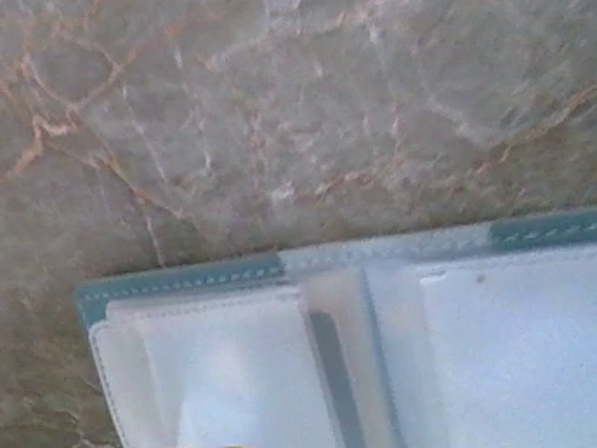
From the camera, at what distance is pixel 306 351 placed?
0.15 meters

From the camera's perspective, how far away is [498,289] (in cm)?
13.0

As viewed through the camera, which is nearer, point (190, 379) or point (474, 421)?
point (474, 421)

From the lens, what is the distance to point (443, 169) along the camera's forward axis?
0.423 ft

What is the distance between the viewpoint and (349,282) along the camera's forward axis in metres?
0.14

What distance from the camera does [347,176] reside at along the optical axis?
13.6 centimetres

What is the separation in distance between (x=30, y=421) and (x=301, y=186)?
0.394 feet

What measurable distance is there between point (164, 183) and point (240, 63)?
34 mm

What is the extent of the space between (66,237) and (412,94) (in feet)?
0.31

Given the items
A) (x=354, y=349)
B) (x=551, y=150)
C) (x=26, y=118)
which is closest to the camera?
(x=551, y=150)

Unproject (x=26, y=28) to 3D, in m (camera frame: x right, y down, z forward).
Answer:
(-0.066, -0.048, 0.157)

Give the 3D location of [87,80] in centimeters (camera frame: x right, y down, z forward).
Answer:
(-5.0, -3.4, 15.5)

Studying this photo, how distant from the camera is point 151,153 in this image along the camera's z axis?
153 mm

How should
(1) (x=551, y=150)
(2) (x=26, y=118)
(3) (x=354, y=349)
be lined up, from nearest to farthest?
1. (1) (x=551, y=150)
2. (3) (x=354, y=349)
3. (2) (x=26, y=118)

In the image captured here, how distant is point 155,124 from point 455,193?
66 millimetres

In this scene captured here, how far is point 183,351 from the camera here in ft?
0.53

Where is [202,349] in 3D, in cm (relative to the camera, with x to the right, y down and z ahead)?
(-2.3, 3.0, 15.8)

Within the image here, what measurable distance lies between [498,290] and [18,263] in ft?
0.41

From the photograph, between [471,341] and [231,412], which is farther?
[231,412]

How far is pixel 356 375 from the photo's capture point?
14.5 centimetres

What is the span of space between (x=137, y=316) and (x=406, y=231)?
71 millimetres

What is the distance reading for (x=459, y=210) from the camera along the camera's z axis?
0.13 metres

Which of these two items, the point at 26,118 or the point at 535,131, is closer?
the point at 535,131
